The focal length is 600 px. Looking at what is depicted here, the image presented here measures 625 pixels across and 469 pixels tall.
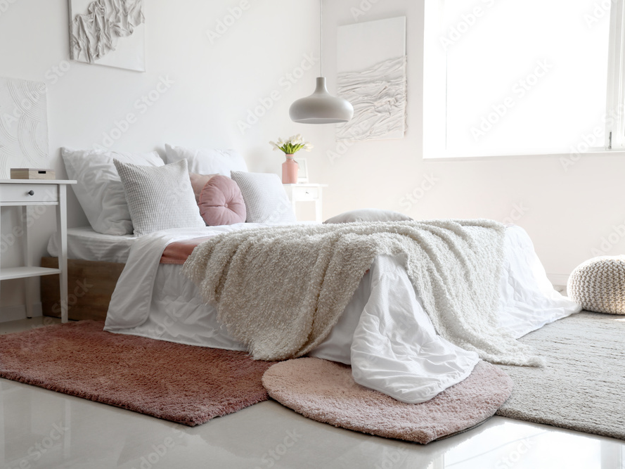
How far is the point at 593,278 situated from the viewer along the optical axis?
3.41 metres

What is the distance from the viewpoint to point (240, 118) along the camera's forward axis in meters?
4.90

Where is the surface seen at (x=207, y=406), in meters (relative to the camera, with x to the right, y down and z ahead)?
(-0.33, 0.54, 1.90)

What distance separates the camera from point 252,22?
498 cm

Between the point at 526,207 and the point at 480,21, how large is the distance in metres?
1.67

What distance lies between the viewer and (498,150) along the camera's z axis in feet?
16.6

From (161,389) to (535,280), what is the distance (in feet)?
7.18

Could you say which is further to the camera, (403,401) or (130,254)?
(130,254)

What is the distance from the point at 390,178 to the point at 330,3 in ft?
5.87

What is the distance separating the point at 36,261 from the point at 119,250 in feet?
2.16

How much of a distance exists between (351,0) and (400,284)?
4105mm

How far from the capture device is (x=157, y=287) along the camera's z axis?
286 centimetres

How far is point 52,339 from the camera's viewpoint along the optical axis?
2789mm

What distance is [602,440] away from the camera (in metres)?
1.67

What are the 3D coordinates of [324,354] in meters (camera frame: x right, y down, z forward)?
(0.05, 0.46, 2.34)

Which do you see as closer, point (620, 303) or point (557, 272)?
point (620, 303)

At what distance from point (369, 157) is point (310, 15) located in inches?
57.2

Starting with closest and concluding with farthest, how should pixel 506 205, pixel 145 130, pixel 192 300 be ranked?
pixel 192 300, pixel 145 130, pixel 506 205

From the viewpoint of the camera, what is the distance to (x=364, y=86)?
552 centimetres

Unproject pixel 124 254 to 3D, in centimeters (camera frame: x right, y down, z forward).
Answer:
(-97, 10, 313)

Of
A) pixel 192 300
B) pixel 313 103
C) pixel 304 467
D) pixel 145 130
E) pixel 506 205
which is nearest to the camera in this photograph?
pixel 304 467

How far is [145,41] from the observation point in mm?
4043

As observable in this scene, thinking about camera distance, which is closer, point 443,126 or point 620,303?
point 620,303
